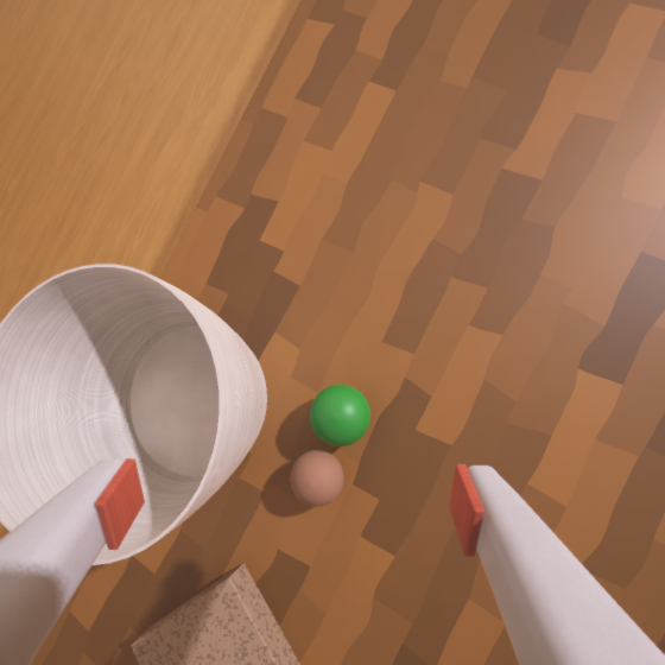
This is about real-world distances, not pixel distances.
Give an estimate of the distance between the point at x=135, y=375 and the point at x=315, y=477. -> Approx. 0.15m
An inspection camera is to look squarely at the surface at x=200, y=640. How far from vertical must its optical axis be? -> Approx. 0 degrees
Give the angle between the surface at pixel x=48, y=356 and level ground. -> Approx. 82 degrees
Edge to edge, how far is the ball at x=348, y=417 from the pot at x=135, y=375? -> Approx. 0.03m
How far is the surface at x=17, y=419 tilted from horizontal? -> Approx. 84 degrees
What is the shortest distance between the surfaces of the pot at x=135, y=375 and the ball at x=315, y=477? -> Approx. 0.03m
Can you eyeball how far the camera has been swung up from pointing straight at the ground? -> Approx. 14 degrees
